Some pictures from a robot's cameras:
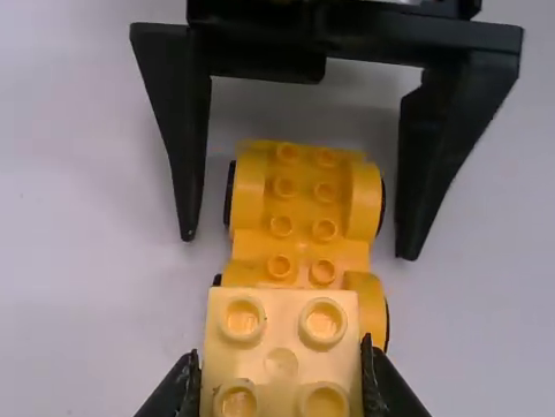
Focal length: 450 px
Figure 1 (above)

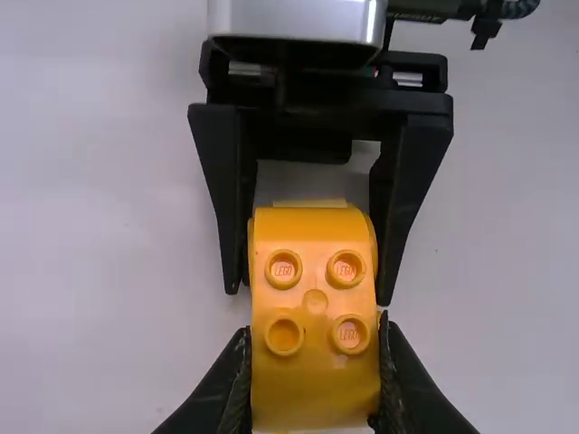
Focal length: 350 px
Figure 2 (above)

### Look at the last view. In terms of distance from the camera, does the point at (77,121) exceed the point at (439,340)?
Yes.

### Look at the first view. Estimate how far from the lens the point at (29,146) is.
197 millimetres.

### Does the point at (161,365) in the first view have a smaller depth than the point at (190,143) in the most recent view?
Yes.

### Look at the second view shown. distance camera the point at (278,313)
86 millimetres.

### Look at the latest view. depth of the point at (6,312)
159 millimetres.

